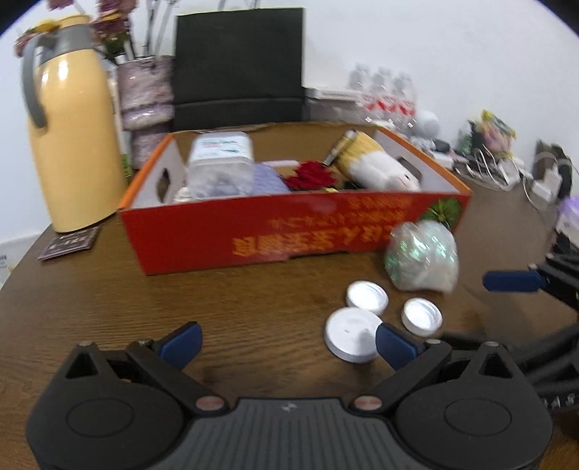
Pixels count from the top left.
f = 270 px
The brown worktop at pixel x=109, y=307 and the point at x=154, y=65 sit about 44.7cm from each other.
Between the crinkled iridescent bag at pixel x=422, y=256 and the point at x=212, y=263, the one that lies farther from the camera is the point at x=212, y=263.
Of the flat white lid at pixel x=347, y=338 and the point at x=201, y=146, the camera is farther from the point at x=201, y=146.
